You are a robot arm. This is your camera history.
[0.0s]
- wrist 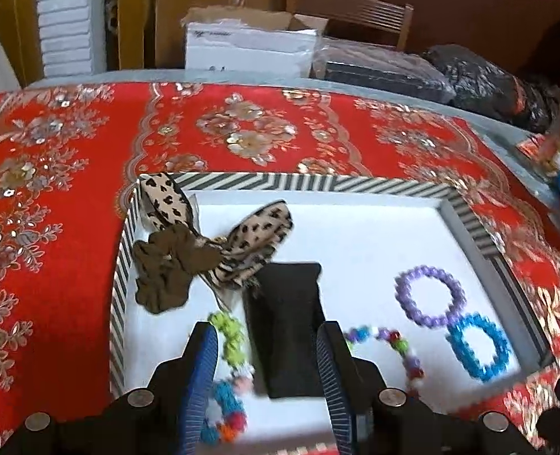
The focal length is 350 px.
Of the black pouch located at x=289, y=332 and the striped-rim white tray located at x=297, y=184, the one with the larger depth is the striped-rim white tray.
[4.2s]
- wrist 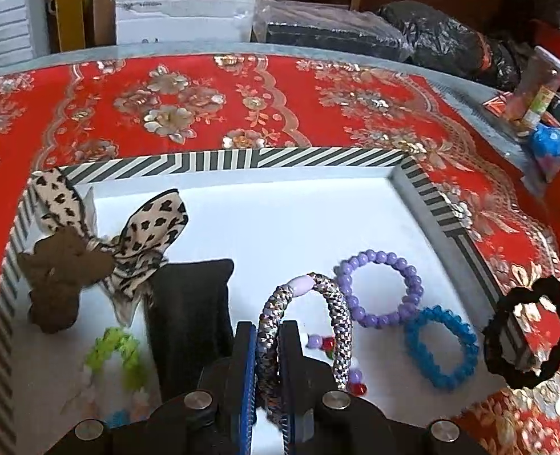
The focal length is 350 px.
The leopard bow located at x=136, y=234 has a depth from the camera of 0.194 m.
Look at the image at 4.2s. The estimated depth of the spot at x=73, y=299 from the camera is 0.180 m.
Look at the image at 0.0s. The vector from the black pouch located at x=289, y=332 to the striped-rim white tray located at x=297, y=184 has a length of 0.156 m.
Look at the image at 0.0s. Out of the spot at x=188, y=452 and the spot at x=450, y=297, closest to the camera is the spot at x=188, y=452.
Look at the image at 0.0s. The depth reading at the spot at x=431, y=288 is 0.295 m.
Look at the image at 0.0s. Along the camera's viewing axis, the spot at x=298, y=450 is 0.181 m out.
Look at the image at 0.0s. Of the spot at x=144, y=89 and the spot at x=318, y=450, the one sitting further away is the spot at x=144, y=89.
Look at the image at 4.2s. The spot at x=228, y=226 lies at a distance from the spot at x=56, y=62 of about 0.432 m.
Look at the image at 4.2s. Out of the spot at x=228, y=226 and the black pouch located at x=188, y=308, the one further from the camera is the spot at x=228, y=226.
